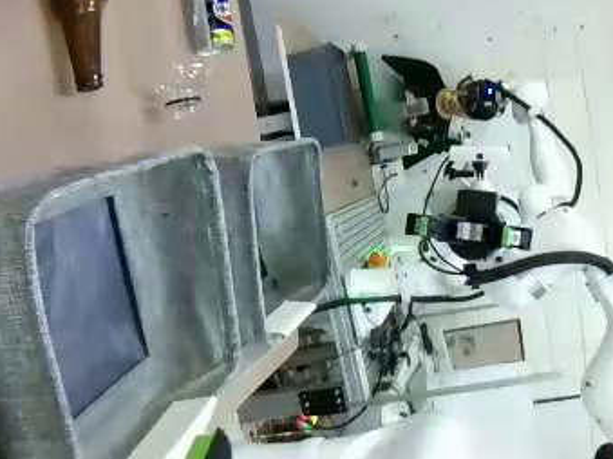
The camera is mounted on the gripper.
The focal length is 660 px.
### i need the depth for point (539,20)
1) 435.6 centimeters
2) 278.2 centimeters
2

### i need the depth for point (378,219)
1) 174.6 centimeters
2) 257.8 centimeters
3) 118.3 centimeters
2

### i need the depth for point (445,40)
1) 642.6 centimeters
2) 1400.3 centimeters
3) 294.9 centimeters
3

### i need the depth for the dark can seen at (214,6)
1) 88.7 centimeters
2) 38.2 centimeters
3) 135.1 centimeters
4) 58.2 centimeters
1

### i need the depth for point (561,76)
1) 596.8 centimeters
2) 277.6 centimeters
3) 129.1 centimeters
2

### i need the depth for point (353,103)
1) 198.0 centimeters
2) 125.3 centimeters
1

